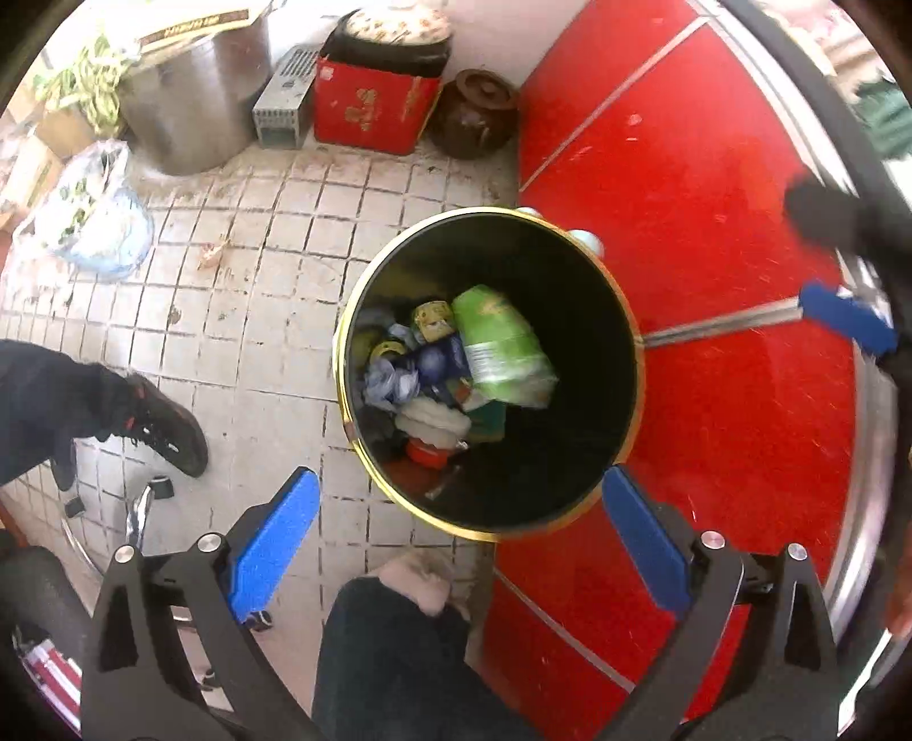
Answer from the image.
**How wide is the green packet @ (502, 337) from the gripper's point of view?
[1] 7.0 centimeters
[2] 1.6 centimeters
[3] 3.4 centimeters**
1

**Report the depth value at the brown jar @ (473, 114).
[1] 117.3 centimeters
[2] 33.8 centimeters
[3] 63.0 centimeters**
3

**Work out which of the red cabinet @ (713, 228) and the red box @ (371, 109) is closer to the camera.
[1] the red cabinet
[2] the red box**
1

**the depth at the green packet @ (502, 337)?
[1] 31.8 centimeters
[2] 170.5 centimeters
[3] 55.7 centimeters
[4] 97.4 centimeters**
1

